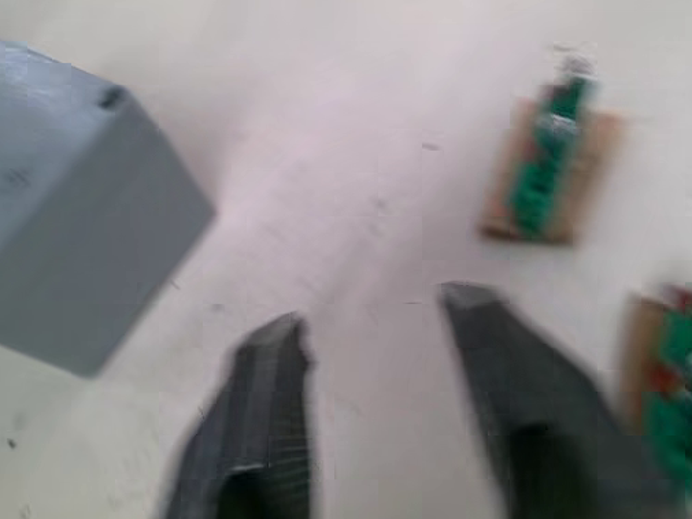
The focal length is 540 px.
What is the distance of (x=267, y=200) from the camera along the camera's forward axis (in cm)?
17.2

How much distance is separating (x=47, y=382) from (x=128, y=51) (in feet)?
0.42

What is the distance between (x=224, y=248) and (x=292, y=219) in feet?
0.08

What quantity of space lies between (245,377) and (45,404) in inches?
3.94

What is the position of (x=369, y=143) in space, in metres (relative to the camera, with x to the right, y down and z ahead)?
(0.008, -0.038, 0.177)

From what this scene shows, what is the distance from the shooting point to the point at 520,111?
0.569 feet

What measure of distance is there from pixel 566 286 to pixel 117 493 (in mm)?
131

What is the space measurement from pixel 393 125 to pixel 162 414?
0.11 meters

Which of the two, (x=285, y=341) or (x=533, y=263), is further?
(x=533, y=263)

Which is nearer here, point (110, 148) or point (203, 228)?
point (110, 148)

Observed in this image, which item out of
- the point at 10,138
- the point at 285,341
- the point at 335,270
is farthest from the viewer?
the point at 335,270

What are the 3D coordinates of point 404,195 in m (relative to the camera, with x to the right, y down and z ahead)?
(0.018, -0.020, 0.166)

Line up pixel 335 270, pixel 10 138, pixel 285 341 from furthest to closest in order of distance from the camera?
pixel 335 270
pixel 10 138
pixel 285 341

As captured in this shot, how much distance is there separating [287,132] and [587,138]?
0.09 metres

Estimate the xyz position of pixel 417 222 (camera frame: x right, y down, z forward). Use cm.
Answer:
(2.1, -1.1, 16.1)

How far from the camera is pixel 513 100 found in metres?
0.18

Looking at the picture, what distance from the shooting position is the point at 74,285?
0.13 meters

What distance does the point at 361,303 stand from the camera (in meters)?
0.15

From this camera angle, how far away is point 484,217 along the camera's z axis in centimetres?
15.6

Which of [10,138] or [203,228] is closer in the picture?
[10,138]

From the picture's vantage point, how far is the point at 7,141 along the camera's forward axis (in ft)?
0.41

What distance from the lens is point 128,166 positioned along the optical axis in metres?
0.14

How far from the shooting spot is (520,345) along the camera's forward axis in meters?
0.08
